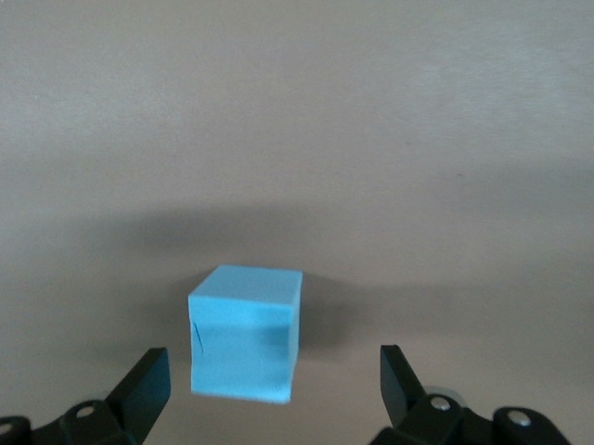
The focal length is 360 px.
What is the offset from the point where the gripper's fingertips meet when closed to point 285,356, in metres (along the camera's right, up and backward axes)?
(0.003, -0.011, -0.027)

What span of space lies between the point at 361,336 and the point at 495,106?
17.5cm

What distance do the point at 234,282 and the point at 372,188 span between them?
10.7 cm

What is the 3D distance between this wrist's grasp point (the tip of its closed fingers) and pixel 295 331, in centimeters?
6.0

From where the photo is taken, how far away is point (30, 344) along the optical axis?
0.284m

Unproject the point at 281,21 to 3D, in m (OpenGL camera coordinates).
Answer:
(-0.011, 0.128, -0.225)

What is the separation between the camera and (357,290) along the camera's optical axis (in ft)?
0.821

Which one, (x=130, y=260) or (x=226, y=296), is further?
(x=130, y=260)

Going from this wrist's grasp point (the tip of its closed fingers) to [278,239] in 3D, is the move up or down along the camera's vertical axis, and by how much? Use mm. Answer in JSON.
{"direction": "up", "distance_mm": 49}

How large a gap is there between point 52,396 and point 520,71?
1.362ft

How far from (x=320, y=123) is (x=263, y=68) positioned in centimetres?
5.2

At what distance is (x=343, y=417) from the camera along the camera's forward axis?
0.881ft

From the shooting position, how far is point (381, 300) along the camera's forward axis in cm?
24.9

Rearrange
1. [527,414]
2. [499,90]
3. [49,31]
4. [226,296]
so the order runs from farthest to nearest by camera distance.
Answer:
[49,31], [499,90], [226,296], [527,414]

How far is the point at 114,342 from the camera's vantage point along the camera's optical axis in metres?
0.277

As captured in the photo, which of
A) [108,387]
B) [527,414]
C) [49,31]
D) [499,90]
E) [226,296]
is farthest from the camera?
[108,387]

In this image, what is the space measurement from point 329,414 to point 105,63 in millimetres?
297

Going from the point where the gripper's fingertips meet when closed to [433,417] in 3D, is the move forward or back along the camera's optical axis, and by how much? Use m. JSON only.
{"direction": "back", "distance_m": 0.065}

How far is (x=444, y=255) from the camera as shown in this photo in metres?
0.239

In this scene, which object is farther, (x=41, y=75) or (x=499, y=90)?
(x=41, y=75)

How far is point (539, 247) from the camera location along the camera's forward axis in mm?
231

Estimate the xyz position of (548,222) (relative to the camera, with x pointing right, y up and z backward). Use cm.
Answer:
(16.0, 0.1, -22.8)

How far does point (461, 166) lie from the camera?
0.228 metres

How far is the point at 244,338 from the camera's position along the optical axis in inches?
7.50

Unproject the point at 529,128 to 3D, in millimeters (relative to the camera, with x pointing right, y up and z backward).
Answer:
(142, 59, -220)

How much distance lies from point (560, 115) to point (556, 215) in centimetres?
6.2

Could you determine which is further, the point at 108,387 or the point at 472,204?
the point at 108,387
